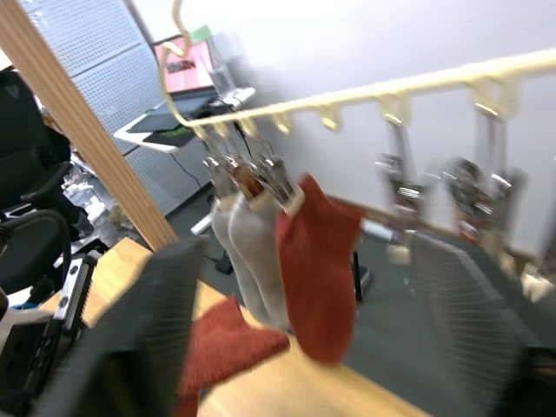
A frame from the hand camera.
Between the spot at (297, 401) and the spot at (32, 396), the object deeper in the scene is the spot at (297, 401).
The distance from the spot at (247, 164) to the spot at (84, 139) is 13.2 inches.
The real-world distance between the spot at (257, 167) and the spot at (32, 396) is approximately 7.6 inches.
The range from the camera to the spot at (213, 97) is 48.9 inches.
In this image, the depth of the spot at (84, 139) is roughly 18.8 inches.
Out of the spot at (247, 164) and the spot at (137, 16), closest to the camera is the spot at (247, 164).
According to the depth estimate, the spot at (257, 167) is 10.0 inches from the camera.
